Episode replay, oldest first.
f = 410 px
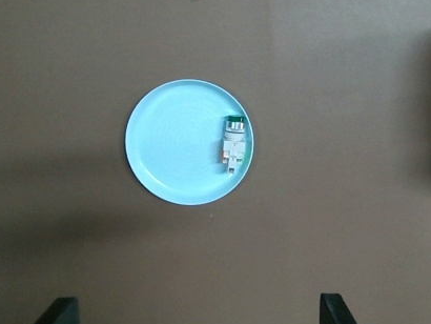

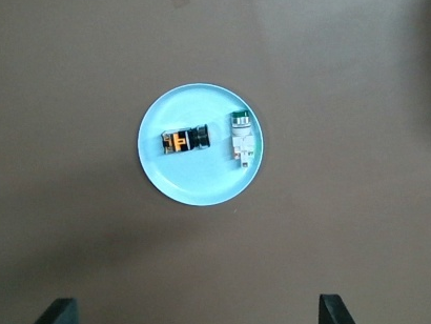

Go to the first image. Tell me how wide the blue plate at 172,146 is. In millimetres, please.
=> 186 mm.
